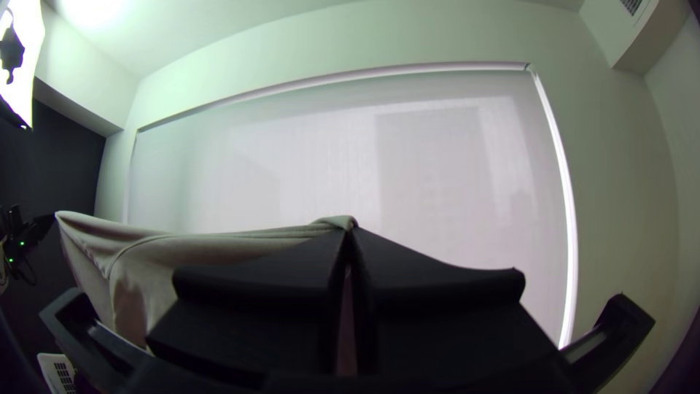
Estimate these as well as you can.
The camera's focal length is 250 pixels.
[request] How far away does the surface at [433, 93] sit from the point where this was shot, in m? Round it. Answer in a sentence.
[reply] The surface at [433, 93] sits 0.71 m from the camera.
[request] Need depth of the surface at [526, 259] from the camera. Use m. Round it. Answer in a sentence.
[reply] The distance from the camera to the surface at [526, 259] is 0.55 m.
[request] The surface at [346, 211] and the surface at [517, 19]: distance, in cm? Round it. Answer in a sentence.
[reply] The distance of the surface at [346, 211] from the surface at [517, 19] is about 101 cm.
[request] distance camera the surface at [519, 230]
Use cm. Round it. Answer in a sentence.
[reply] Seen from the camera, the surface at [519, 230] lies at a depth of 57 cm.
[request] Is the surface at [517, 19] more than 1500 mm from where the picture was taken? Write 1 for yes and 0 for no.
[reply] 0
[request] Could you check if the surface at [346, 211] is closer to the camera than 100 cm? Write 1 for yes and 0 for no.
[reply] 1
